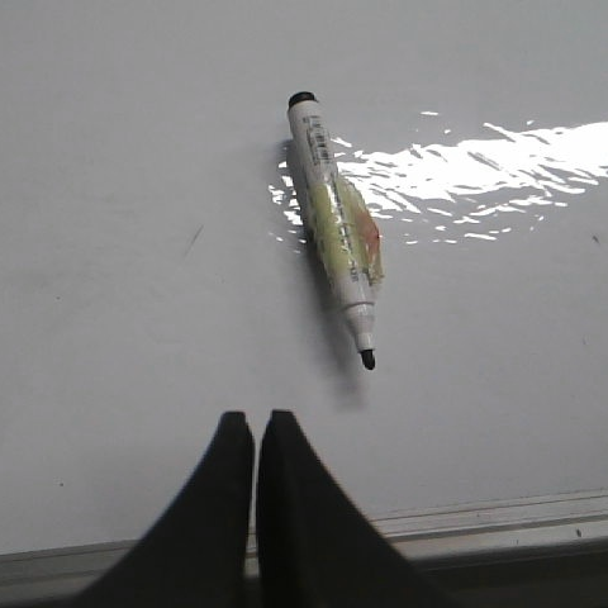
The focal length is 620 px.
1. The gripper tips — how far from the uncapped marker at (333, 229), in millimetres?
approx 154 millimetres
